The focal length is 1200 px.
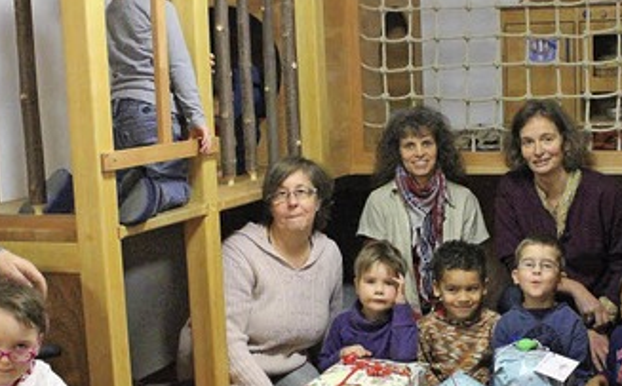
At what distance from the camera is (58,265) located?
9.74ft

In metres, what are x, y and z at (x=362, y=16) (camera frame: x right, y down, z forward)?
(0.20, -0.69, 4.70)

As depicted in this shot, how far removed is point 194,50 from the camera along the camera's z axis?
3420 millimetres

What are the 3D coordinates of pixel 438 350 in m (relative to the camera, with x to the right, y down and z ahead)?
(0.39, 0.48, 3.65)

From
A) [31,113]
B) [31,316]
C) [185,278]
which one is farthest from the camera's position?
[185,278]

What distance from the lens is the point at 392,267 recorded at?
3552 millimetres

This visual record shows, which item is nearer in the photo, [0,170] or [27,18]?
[27,18]

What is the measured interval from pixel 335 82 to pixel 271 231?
3.42 feet

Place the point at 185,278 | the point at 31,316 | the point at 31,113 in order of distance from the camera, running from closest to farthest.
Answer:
the point at 31,316 < the point at 31,113 < the point at 185,278

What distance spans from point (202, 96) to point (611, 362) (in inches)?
56.8

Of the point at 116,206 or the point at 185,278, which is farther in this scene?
the point at 185,278

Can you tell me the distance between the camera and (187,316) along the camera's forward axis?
3714 mm

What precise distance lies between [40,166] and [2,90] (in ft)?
3.74

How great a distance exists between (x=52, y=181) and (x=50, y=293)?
3.85ft

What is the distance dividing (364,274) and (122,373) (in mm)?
895

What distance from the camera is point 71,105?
2.91m

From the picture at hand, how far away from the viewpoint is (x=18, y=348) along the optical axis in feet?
8.50

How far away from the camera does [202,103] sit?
3405 mm

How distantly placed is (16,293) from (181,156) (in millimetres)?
799

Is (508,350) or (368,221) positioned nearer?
(508,350)

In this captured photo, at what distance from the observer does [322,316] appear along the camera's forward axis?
3800 mm

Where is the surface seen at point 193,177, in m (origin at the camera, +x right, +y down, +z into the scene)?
(-0.34, -0.04, 3.45)

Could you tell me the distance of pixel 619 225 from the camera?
397 cm
